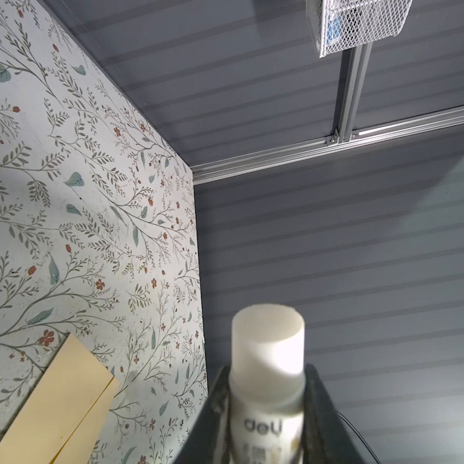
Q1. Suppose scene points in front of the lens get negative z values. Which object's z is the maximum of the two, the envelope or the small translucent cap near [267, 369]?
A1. The small translucent cap.

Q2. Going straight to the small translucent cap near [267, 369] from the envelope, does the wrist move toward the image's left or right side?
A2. Right.

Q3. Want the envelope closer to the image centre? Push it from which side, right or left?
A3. Left.

